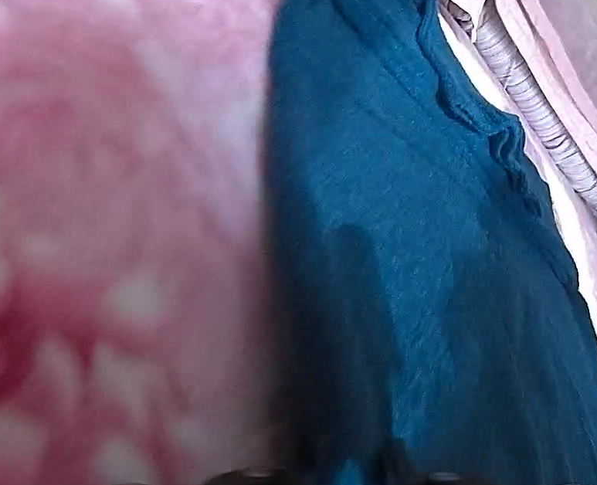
Q: Please estimate how far point (81, 272) lies from point (429, 249). Measure in inches. A rough figure will do. Answer in a sentence.
A: Going straight from point (81, 272) to point (429, 249) covers 7 inches.
Q: Which is at a greater distance from the camera, point (581, 227) or the teal-blue knitted garment @ (406, 250)? Answer in a sentence.
A: Between point (581, 227) and the teal-blue knitted garment @ (406, 250), the more distant from the lens is point (581, 227).
Q: The teal-blue knitted garment @ (406, 250) is how far from point (328, 162)? Measure in inches. A rough figure will do. Answer in a sentence.
A: The real-world distance between point (328, 162) and the teal-blue knitted garment @ (406, 250) is approximately 2 inches.
Q: Depth estimate for point (22, 384), please. Measure in inches. A rough figure will do. Answer in a sentence.
A: Point (22, 384) is at a depth of 4 inches.
